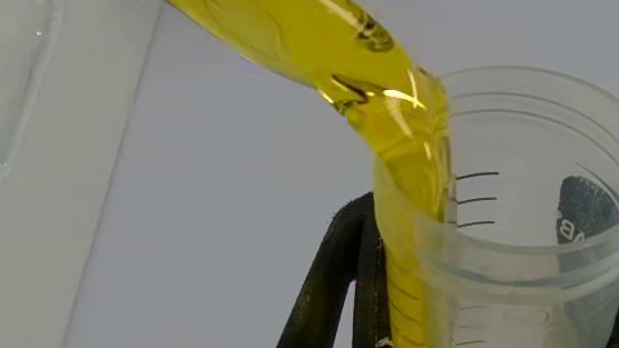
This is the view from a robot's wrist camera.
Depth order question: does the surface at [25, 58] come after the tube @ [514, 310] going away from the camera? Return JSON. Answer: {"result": true}
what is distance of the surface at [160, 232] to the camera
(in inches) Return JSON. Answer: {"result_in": 13.9}
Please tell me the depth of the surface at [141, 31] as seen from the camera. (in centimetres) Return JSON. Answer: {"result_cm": 37.9}
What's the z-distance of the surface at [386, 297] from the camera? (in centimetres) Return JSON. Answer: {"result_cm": 13.6}
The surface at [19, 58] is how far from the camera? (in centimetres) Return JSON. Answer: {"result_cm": 28.7}
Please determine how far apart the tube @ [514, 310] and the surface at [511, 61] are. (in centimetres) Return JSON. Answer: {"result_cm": 26.2}
